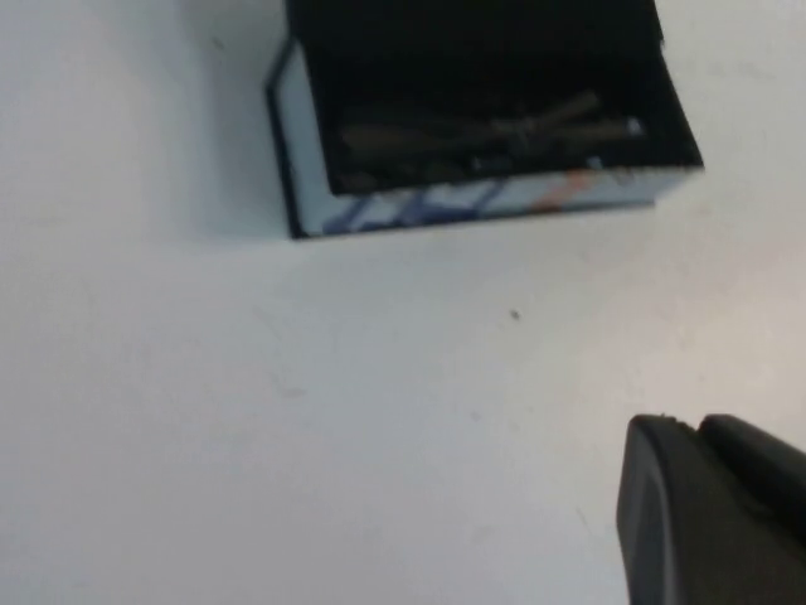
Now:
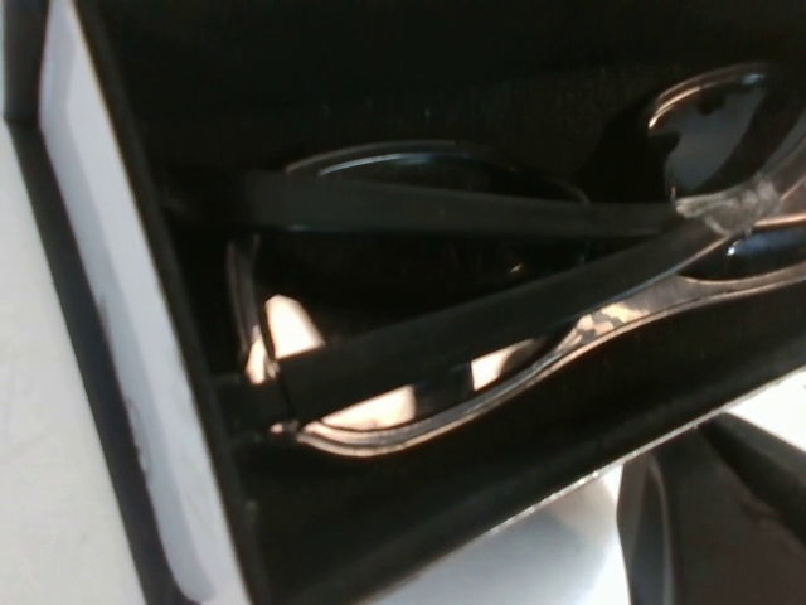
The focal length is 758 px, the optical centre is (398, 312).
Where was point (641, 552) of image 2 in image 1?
on the gripper
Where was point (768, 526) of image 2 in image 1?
on the gripper
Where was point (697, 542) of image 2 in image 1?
on the gripper
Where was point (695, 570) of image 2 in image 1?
on the gripper
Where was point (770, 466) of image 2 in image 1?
on the gripper
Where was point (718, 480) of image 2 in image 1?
on the gripper
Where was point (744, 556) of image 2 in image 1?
on the gripper
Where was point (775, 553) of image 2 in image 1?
on the gripper
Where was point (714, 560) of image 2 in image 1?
on the gripper
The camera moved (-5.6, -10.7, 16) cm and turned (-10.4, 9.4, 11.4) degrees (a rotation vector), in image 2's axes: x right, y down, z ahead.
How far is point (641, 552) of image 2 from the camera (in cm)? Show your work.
Same point in image 1: it moves with the camera, so can't triangulate
Depth ≈ 10.3 cm
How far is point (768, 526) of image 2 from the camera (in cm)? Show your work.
Same point in image 1: it moves with the camera, so can't triangulate
Depth ≈ 8.2 cm
